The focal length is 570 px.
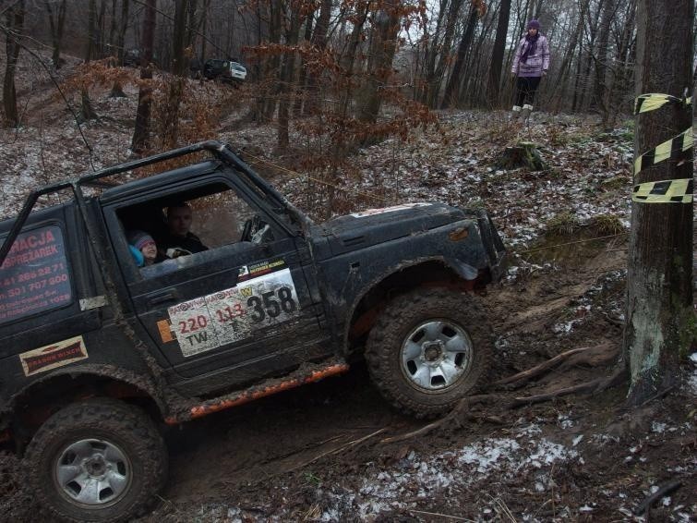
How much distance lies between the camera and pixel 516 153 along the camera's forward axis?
8.92m

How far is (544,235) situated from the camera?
6.98 m

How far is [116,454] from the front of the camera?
12.6ft

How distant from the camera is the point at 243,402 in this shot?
401cm

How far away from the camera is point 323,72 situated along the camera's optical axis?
7199mm

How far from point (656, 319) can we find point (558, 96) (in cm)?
1548

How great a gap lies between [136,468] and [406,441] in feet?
6.07

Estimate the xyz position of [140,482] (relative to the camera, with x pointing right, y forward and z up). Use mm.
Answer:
(-1397, 3836, -1487)

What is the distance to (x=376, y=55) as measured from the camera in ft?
24.0

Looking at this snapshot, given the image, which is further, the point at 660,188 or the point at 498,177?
the point at 498,177

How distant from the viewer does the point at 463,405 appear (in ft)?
13.4

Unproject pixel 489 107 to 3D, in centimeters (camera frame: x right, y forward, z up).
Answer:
(324, 1308, 352)

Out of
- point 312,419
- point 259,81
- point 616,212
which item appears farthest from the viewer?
point 259,81

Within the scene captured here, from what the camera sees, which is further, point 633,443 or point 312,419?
point 312,419

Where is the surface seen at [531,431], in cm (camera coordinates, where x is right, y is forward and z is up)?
(119, 371, -110)

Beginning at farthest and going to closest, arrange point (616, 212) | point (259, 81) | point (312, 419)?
point (259, 81) → point (616, 212) → point (312, 419)

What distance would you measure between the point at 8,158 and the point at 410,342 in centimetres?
1502

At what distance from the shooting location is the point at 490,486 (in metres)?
3.38

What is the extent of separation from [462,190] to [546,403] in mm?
5359

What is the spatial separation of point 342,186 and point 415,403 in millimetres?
5091

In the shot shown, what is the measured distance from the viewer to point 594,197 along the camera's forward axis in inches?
296

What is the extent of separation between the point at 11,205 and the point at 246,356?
11033mm

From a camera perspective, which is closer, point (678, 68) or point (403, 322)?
point (678, 68)
